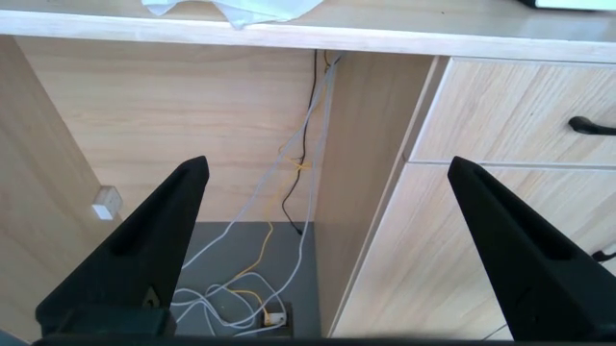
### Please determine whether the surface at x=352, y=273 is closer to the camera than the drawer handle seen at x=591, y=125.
no

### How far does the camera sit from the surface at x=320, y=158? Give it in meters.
0.971 meters

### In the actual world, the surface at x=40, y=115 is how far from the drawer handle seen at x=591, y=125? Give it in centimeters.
106.1 centimeters

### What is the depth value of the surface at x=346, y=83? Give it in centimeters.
64.2 centimeters

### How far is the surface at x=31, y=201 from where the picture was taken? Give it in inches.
29.7 inches

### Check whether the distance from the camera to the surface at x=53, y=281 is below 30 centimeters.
no

